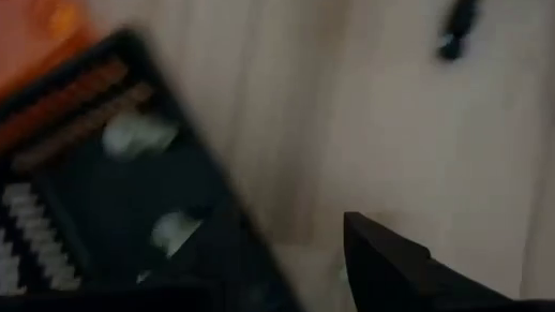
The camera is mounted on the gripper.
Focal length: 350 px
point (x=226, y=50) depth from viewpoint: 0.192 m
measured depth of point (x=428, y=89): 0.187 m
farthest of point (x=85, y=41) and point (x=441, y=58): point (x=441, y=58)
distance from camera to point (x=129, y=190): 0.187 m
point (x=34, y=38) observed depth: 0.195 m
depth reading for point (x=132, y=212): 0.186 m
